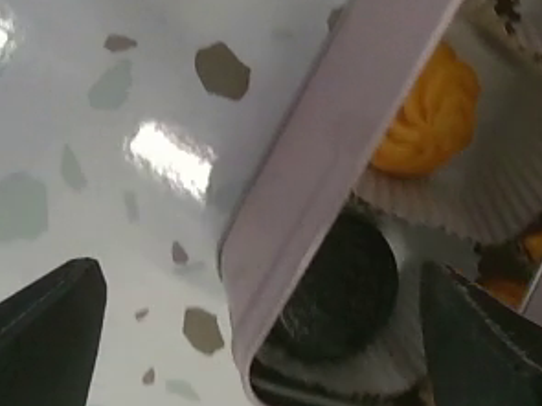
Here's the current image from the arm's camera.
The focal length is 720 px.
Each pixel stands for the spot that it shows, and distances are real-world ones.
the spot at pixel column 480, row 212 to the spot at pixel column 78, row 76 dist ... 4.9 inches
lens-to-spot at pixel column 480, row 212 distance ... 8.5 inches
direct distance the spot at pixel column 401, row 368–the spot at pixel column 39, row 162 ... 5.0 inches
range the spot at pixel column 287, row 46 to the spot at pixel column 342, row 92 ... 1.2 inches
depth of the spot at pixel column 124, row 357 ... 9.7 inches
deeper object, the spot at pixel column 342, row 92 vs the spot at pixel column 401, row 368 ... the spot at pixel column 401, row 368
